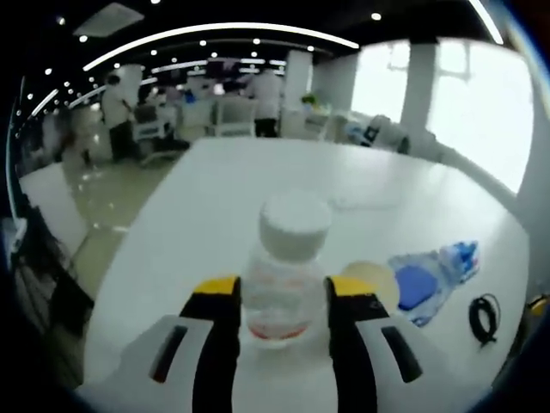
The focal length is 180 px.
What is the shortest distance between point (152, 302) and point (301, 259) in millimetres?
227

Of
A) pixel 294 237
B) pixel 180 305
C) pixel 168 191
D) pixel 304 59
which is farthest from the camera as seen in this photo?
pixel 304 59

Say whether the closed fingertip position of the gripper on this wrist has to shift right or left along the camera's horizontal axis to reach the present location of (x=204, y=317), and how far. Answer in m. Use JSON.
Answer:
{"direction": "left", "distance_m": 0.032}

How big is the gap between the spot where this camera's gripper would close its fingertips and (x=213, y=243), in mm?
189

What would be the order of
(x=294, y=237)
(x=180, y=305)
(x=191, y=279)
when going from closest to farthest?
(x=294, y=237), (x=180, y=305), (x=191, y=279)

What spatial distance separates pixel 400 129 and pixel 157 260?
2.548m

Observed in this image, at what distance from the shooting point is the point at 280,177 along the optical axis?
501 mm

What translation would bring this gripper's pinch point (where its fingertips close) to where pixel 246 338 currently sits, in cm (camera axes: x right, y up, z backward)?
(-3.8, -10.0, -3.4)

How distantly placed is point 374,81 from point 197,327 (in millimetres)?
4396

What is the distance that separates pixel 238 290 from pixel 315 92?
647.9 centimetres

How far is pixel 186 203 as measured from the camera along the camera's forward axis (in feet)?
1.174

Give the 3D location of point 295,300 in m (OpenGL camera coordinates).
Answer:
(0.006, -0.049, -0.082)

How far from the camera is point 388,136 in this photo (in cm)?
190.1

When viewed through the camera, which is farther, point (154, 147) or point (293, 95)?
point (293, 95)

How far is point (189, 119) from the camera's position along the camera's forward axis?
6.734 feet

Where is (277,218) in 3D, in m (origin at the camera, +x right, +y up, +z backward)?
(-0.002, -0.006, -0.069)

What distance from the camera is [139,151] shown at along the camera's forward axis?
7.297 feet

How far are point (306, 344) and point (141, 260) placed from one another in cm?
26.6

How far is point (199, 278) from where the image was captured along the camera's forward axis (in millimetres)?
218

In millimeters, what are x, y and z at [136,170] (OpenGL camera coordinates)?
(-2307, 496, -2172)

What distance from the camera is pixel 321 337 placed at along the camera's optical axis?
0.544 feet

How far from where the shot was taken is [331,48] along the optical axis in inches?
144.91

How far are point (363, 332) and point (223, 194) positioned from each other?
390mm

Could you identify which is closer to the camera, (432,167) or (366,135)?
(432,167)

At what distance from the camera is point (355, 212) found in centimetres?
39.1

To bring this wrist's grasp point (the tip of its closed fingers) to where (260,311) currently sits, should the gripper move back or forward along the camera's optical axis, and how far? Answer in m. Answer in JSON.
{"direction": "back", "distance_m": 0.035}
